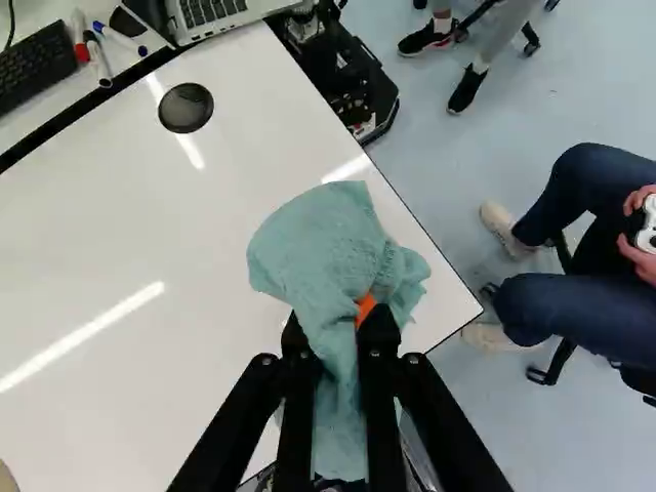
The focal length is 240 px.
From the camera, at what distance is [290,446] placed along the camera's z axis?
0.285ft

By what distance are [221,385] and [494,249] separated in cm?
121.8

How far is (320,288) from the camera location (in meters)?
0.115

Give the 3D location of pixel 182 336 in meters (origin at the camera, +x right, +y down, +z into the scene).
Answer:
(-0.207, 0.110, 0.330)

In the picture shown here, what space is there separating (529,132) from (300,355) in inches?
63.64

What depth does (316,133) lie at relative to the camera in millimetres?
372

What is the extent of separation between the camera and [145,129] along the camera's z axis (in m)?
0.382

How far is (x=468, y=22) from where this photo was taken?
1244 millimetres

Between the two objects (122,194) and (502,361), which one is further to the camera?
(502,361)

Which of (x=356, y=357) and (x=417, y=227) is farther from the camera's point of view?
(x=417, y=227)

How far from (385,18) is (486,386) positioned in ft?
6.317

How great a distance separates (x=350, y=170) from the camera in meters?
0.362

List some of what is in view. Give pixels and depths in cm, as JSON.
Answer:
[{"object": "black round disc", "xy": [186, 109], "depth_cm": 38.3}, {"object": "bunched towel", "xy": [326, 246], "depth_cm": 12.2}, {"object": "laptop", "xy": [210, 13], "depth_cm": 38.7}]

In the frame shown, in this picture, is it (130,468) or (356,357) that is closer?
(356,357)

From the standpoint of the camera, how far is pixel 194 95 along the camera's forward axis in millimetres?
386

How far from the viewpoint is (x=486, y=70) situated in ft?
3.737

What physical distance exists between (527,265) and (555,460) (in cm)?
82.5

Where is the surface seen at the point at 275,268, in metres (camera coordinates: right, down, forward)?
(-0.030, 0.006, 0.119)
